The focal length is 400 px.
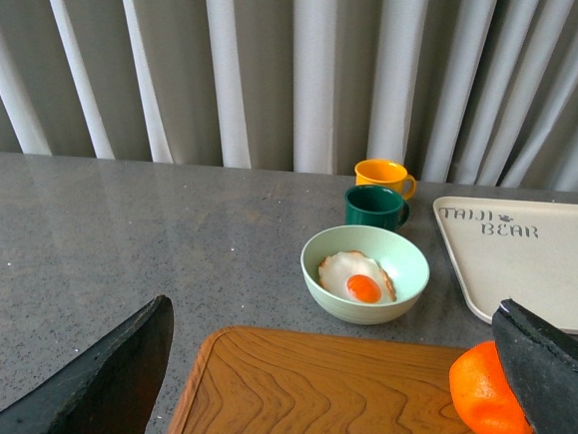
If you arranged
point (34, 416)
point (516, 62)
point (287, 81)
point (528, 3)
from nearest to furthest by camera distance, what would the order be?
point (34, 416) → point (528, 3) → point (516, 62) → point (287, 81)

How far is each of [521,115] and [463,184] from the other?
142mm

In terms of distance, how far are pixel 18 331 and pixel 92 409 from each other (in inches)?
16.19

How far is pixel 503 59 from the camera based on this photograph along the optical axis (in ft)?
1.843

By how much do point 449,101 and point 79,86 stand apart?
603 mm

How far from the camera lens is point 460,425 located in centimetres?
30.0

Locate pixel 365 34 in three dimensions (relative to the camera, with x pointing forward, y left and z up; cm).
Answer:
(60.5, -11.6, 27.6)

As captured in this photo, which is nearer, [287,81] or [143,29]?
[143,29]

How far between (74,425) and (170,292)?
0.395 meters

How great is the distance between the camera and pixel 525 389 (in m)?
0.085

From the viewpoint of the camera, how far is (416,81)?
0.619 metres

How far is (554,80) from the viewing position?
23.29 inches

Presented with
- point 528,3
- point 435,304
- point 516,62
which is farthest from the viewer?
point 516,62

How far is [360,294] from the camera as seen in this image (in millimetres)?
403

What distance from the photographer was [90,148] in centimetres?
78.7

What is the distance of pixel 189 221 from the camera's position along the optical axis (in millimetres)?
569

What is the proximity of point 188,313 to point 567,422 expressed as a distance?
1.242 feet

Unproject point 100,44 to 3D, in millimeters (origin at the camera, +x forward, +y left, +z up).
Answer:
(647, 304, 278)

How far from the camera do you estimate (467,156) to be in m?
0.669

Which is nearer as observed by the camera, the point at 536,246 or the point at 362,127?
the point at 536,246

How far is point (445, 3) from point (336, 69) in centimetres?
17.3

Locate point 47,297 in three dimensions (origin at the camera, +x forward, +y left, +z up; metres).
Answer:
(0.436, 0.265, -0.089)

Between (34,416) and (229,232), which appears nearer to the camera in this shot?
(34,416)
